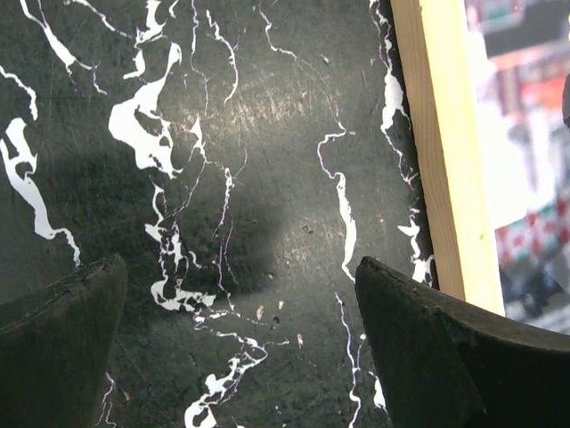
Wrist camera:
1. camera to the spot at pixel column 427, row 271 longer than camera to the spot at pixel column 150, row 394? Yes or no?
Yes
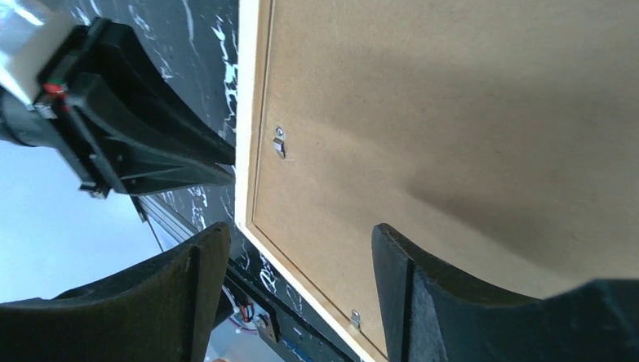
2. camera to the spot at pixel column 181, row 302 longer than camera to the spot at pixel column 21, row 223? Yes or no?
No
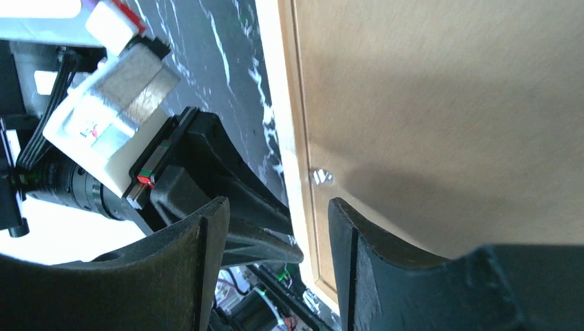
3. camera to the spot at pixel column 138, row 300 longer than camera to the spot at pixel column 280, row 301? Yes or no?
No
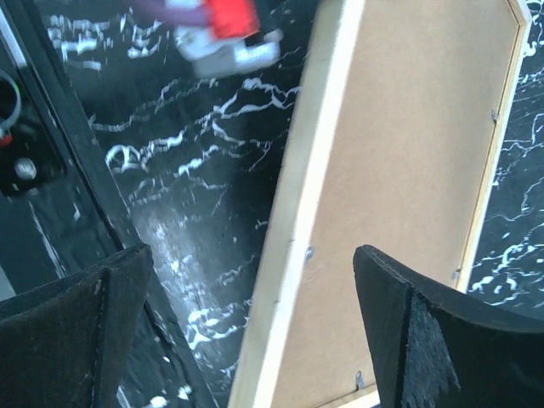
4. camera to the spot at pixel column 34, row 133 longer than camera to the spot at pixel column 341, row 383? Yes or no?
Yes
